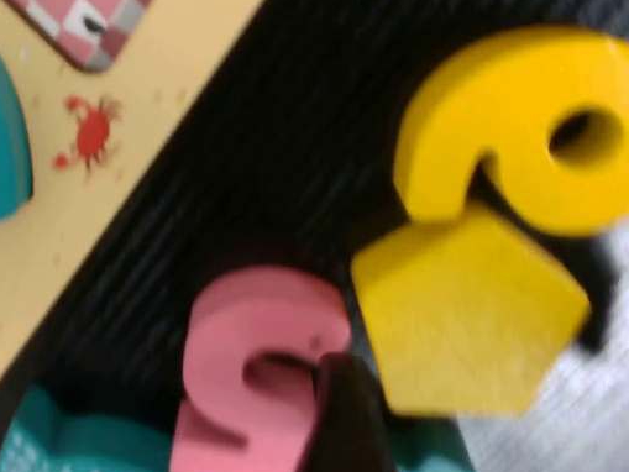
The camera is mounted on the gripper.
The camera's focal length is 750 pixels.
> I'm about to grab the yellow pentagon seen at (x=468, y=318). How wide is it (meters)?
0.032 meters
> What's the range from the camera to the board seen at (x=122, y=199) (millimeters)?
116 millimeters
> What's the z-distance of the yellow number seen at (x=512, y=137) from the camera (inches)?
4.1 inches
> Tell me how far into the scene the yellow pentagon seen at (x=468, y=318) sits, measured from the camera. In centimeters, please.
11.6 centimeters
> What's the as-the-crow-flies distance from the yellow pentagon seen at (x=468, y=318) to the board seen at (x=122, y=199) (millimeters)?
56 millimeters
